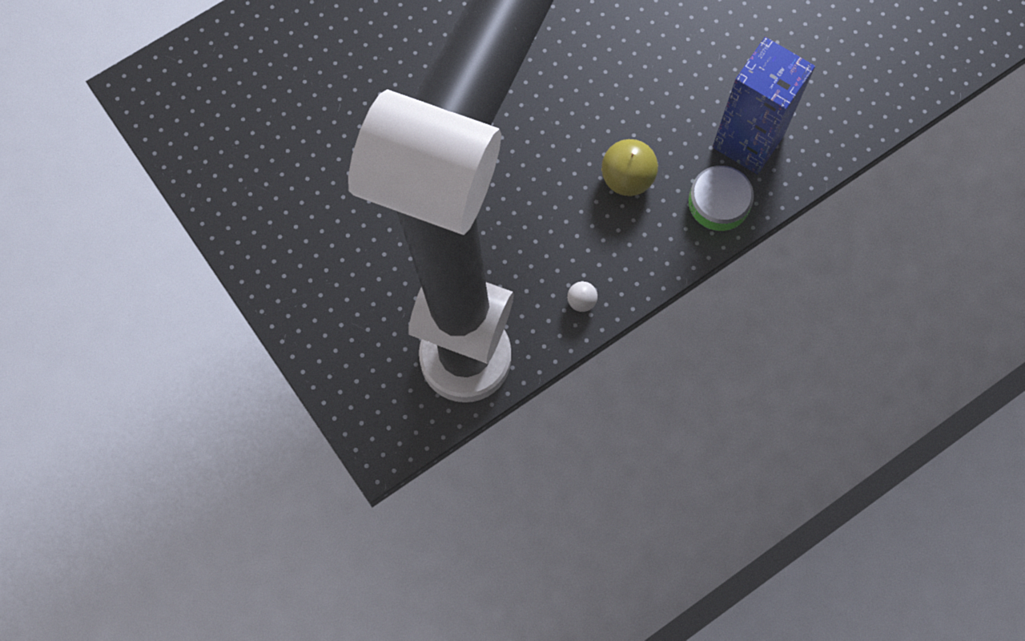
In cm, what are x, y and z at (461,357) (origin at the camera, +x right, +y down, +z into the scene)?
(-6.3, 4.6, 169.3)

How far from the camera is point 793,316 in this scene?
2829 millimetres

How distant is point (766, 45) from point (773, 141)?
13.7 cm

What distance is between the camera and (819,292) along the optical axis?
9.332 feet

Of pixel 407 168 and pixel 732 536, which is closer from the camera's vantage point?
pixel 407 168

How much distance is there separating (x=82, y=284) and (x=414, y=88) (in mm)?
1194

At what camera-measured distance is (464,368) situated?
1741 mm

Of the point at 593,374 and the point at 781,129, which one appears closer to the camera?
the point at 781,129

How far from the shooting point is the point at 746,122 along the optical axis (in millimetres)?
1803

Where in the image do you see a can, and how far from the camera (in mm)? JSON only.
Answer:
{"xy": [721, 198], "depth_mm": 1858}

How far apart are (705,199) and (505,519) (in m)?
1.042

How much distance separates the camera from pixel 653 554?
267.8 cm

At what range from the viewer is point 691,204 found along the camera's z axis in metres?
1.870

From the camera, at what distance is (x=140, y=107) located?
6.338 ft

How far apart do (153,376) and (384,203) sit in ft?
5.852

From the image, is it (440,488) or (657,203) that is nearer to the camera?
(657,203)

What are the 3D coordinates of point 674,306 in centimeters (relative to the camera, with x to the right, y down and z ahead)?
(33.4, -2.9, 283.3)

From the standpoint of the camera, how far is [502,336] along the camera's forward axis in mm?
1796
